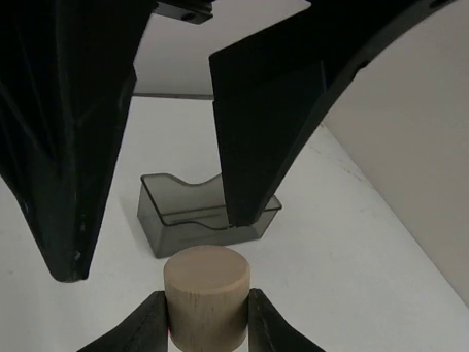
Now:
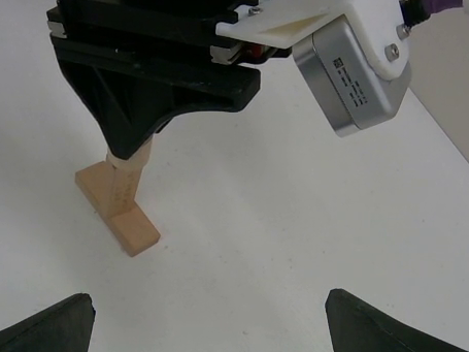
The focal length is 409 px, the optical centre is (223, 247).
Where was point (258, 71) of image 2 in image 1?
moved
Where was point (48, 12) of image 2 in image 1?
moved
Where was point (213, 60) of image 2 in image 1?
moved
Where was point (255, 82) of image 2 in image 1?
moved
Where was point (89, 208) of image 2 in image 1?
out of view
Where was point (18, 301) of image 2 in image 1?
out of view
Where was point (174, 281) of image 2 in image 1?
out of view
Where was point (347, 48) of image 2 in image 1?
moved
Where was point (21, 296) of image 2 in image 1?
out of view
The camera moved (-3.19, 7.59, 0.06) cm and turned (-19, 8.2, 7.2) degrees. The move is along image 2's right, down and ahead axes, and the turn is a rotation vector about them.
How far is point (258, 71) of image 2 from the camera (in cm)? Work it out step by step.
Same point in image 1: it moved, so can't triangulate
Depth by eye: about 17.1 cm
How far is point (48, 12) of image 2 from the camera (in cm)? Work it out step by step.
Same point in image 1: it moved, so can't triangulate
Depth by eye: about 17.7 cm
